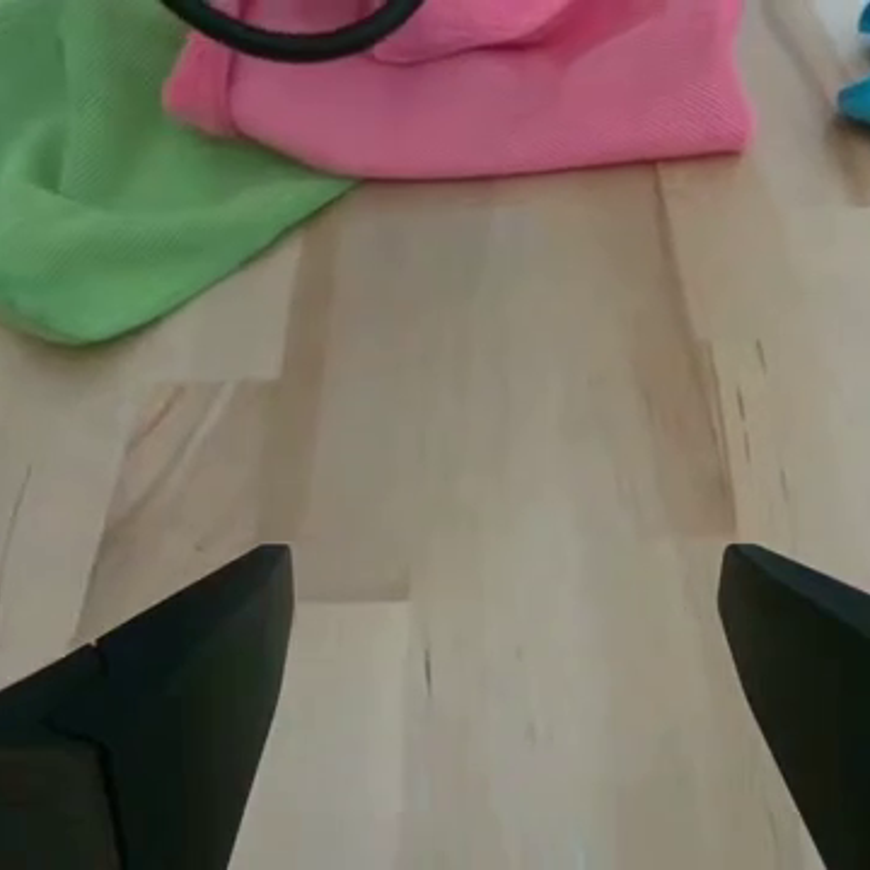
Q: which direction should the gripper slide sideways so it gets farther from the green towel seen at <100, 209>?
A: right
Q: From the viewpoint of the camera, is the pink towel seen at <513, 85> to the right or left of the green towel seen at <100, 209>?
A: right
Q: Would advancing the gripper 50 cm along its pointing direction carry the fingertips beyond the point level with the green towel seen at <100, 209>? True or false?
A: true
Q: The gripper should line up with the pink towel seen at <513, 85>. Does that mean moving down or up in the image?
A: up
